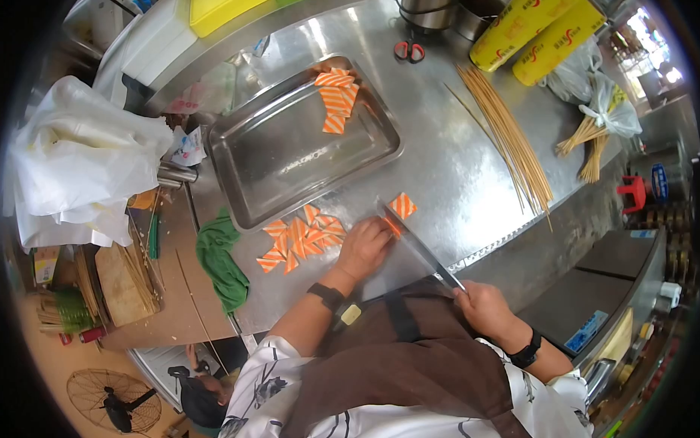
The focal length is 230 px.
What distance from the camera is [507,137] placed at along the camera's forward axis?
43.7cm

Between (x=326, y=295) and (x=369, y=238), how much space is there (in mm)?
125

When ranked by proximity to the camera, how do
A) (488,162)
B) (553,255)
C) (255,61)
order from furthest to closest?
(553,255) > (255,61) > (488,162)

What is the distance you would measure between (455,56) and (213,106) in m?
0.781

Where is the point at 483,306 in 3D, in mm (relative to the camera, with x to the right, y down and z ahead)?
(198, 133, 288)

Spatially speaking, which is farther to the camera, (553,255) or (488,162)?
(553,255)

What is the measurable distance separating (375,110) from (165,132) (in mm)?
408

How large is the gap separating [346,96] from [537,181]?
1.647 ft

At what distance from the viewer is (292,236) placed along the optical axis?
473mm

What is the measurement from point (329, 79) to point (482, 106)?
36.4 cm

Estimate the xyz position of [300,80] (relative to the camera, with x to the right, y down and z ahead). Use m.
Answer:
(-0.120, -0.330, 0.474)

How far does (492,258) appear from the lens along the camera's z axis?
3.969ft

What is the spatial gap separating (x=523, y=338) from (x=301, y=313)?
35.2cm

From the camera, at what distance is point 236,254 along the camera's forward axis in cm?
49.2

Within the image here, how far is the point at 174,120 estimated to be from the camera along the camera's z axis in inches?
16.62

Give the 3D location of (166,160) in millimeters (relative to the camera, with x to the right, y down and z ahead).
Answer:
(-445, -137, 418)

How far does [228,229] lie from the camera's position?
1.567ft

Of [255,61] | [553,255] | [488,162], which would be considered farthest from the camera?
[553,255]

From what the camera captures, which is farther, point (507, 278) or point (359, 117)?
point (507, 278)

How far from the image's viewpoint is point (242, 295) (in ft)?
1.610

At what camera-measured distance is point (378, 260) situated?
43.0cm

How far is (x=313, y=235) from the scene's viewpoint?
1.516 ft
